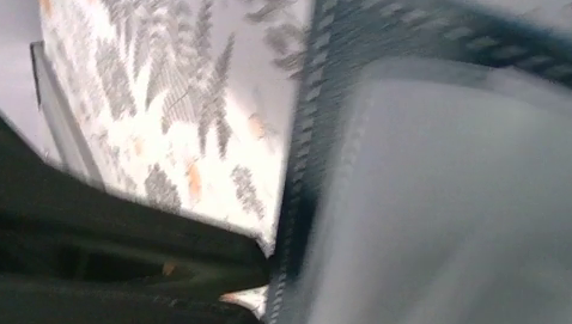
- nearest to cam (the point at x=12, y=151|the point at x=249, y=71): point at x=12, y=151
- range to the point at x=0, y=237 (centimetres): 11.0
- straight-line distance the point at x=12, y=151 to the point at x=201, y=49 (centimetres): 9.6
